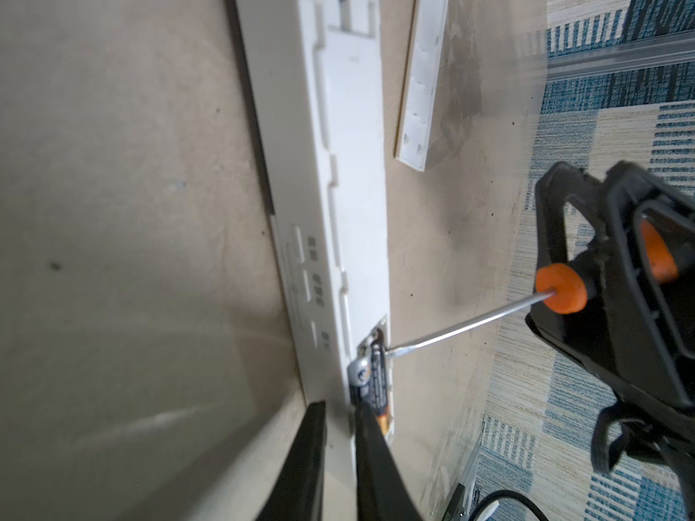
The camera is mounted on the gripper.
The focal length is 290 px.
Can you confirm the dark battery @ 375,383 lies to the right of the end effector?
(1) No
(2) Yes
2
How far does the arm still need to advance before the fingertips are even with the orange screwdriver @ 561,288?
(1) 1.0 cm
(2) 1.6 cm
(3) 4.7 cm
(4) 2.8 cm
3
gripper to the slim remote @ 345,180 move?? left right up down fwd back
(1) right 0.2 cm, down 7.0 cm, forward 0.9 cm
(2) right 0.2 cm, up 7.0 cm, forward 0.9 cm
2
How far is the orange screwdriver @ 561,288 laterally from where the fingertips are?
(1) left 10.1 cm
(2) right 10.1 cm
2
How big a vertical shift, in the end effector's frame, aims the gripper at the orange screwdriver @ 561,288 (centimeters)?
up 1.5 cm
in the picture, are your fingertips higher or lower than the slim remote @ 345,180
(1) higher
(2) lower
2
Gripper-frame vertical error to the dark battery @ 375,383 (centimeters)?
up 0.8 cm
